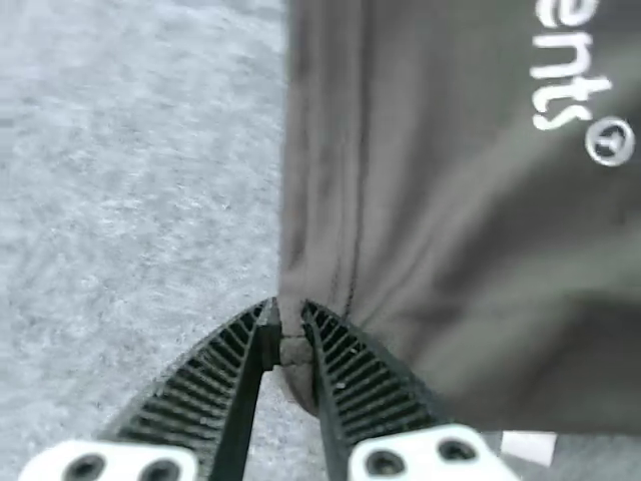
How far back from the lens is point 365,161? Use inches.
5.8 inches
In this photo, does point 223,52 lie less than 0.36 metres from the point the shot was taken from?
yes
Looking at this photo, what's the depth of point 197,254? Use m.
0.168 metres
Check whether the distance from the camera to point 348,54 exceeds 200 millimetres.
no
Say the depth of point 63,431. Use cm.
18.5 centimetres
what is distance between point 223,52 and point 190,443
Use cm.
13.2 centimetres
